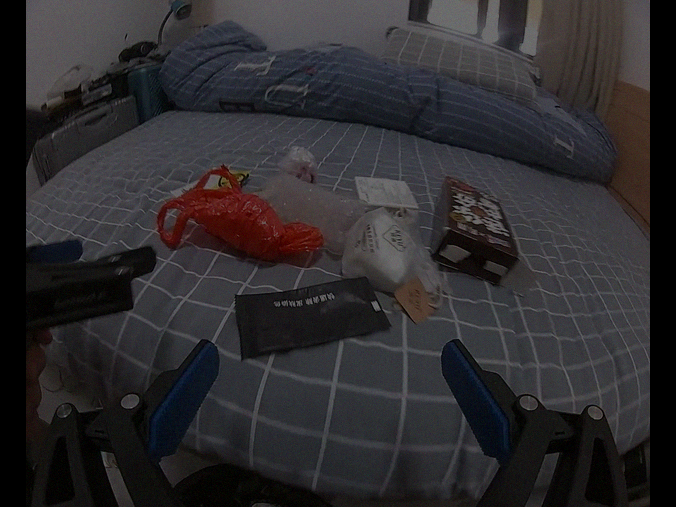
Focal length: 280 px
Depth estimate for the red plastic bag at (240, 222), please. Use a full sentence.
Along the camera's viewing axis, the red plastic bag at (240, 222) is 257 mm out.
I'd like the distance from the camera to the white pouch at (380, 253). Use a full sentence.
As far as I can tell, the white pouch at (380, 253) is 247 mm from the camera.
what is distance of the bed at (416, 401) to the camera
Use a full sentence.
The range from the camera to the bed at (416, 401) is 166 mm.
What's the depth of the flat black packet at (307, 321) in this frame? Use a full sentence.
The distance from the camera to the flat black packet at (307, 321) is 210 mm.
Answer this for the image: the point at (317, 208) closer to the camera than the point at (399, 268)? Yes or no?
No
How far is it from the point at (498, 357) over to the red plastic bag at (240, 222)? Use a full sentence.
The vector from the point at (498, 357) to the red plastic bag at (240, 222) has a length of 267 mm.
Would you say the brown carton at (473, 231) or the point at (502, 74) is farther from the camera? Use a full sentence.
Of the brown carton at (473, 231) and the point at (502, 74), the camera is farther from the point at (502, 74).
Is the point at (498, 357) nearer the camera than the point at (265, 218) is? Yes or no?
Yes
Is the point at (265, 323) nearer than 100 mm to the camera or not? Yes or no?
No
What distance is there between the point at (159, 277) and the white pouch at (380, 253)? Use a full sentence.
Between the point at (159, 277) and the white pouch at (380, 253), the distance is 216 mm.
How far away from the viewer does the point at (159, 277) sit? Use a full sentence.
The point at (159, 277) appears at a camera distance of 231 mm.
